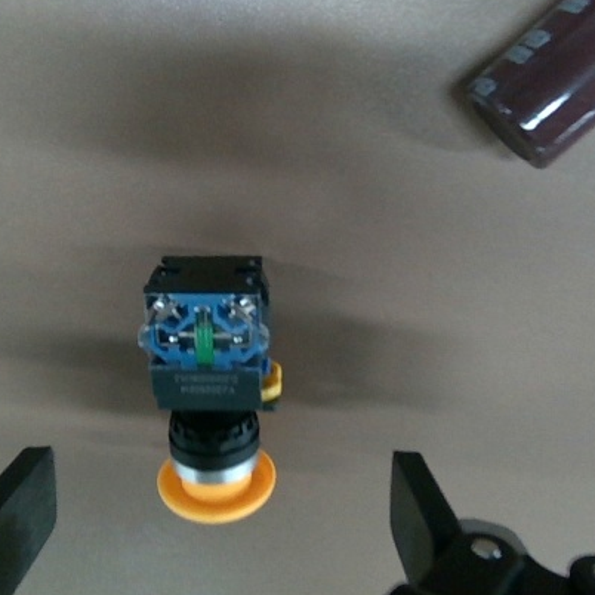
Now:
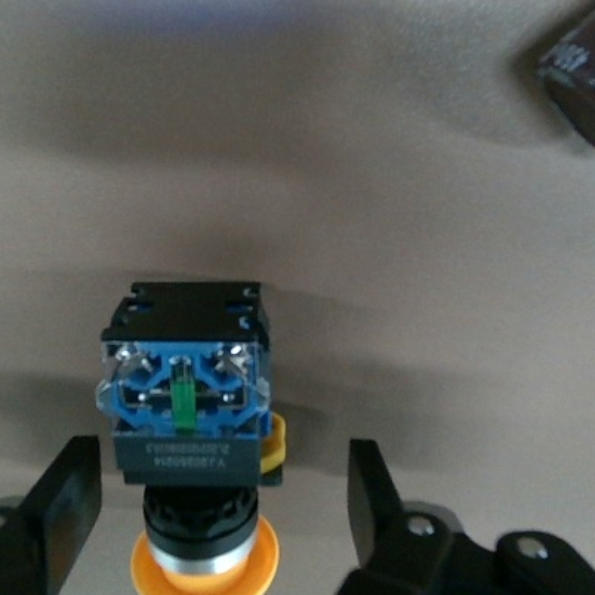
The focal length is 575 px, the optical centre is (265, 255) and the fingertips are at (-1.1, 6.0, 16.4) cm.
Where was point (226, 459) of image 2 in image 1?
[235, 387]
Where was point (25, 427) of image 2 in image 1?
[66, 376]
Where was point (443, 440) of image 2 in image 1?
[414, 385]
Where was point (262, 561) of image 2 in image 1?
[262, 480]
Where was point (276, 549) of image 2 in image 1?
[273, 471]
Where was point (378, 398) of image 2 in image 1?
[357, 350]
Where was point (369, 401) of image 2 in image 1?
[350, 352]
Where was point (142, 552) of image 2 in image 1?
[167, 467]
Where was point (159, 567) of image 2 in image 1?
[180, 479]
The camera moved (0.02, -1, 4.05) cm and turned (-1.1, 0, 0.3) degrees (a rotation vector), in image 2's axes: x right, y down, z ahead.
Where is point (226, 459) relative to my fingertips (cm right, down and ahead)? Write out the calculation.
Same point in image 1: (235, 387)
Lens distortion: small
With the camera's turn undone = (235, 387) rotated by (1.1, 0, -0.3) degrees = (236, 376)
Shift in y = 376 - 459 = -83 px
Pixels from centre = 376 - 255 = 121 px
Depth = (focal length * move down - pixels from centre * move ahead) / shift = (575 * (-1) - 121 * 4.05) / (-83) = (-575 - 490.05) / (-83) = -1065.05 / (-83) = 12.8 cm
Right of the camera = (x - centre x) * depth / focal length = (226 - 265) * 12.8 / 575 = -0.9 cm
Down from the camera = (y - centre y) * depth / focal length = (459 - 255) * 12.8 / 575 = 4.5 cm
From the fingertips = (right, down, depth) - fingertips = (-0.9, 4.5, 12.8) - (-1.1, 6.0, 16.4) = (0.2, -1.5, -3.6) cm
Is that point where the fingertips would close? no
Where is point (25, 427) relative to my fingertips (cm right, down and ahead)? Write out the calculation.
Same point in image 1: (66, 376)
Lens distortion: small
With the camera's turn undone = (66, 376) rotated by (1.1, 0, -0.3) degrees = (67, 366)
Shift in y = 366 - 427 = -61 px
Pixels from centre = 366 - 255 = 111 px
Depth = (focal length * move down - pixels from centre * move ahead) / shift = (575 * (-1) - 111 * 4.05) / (-61) = (-575 - 449.55) / (-61) = -1024.55 / (-61) = 16.8 cm
Right of the camera = (x - centre x) * depth / focal length = (25 - 265) * 16.8 / 575 = -7.0 cm
Down from the camera = (y - centre y) * depth / focal length = (427 - 255) * 16.8 / 575 = 5.0 cm
From the fingertips = (right, down, depth) - fingertips = (-7.0, 5.0, 16.8) - (-1.1, 6.0, 16.4) = (-5.9, -1.0, 0.4) cm
Is that point where the fingertips would close? no
